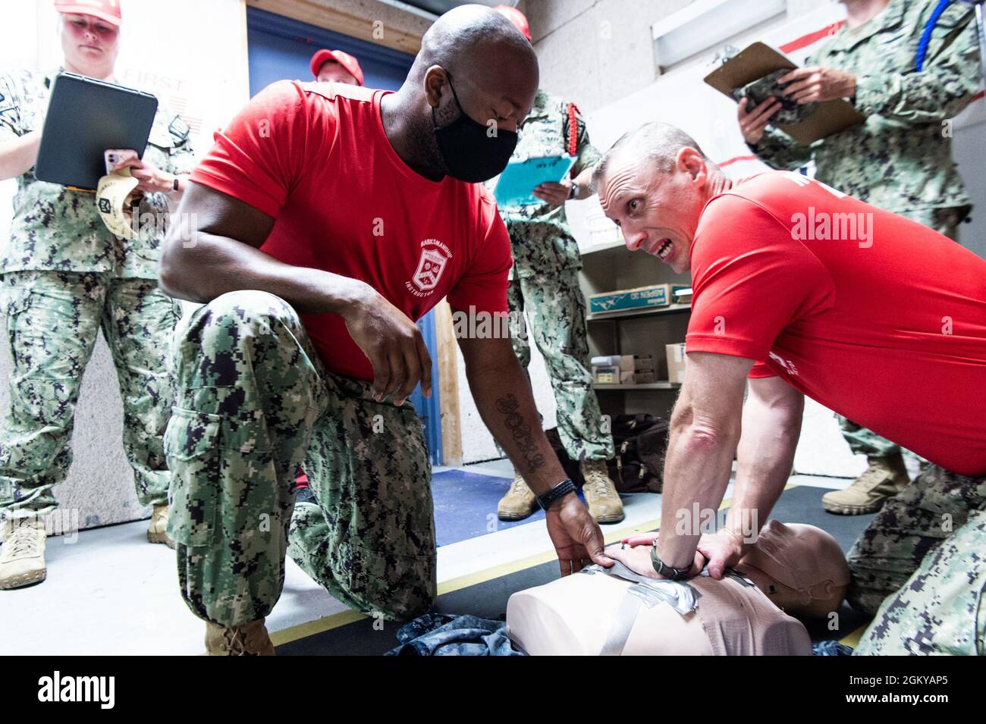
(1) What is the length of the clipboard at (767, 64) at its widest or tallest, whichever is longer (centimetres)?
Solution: 33.6
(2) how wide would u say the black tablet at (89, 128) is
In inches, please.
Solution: 10.9
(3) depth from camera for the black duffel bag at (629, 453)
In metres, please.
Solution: 2.409
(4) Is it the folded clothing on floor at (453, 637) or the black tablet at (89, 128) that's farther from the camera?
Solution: black tablet
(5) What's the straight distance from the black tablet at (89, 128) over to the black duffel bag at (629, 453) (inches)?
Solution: 71.9
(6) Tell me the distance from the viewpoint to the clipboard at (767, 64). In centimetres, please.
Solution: 171.2
